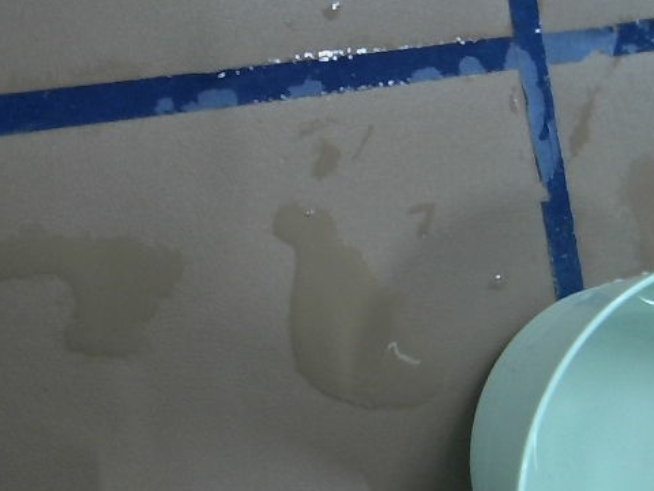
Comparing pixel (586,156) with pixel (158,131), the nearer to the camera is pixel (158,131).
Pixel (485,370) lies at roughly 190 millimeters from the camera.
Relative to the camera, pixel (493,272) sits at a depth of 190 millimeters.
